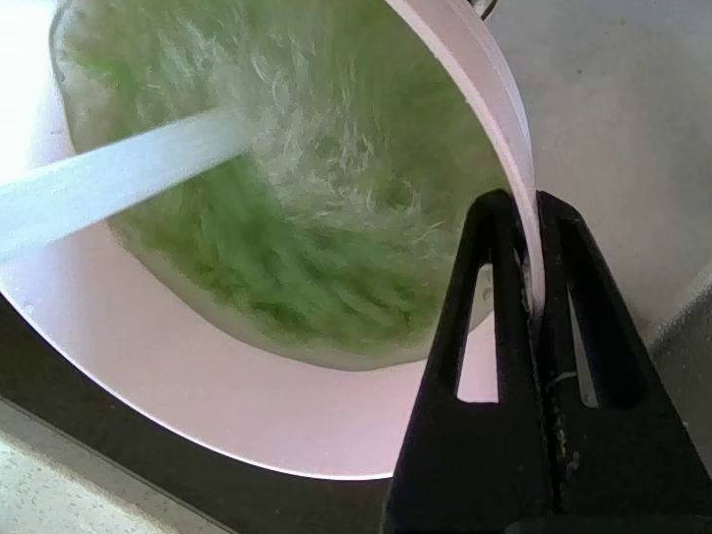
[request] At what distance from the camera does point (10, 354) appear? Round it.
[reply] Close to 38 centimetres.
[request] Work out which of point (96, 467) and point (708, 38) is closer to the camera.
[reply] That would be point (708, 38).
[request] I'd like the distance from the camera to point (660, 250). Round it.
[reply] It's about 38 centimetres away.
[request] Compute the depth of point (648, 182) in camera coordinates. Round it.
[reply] 36 centimetres from the camera.
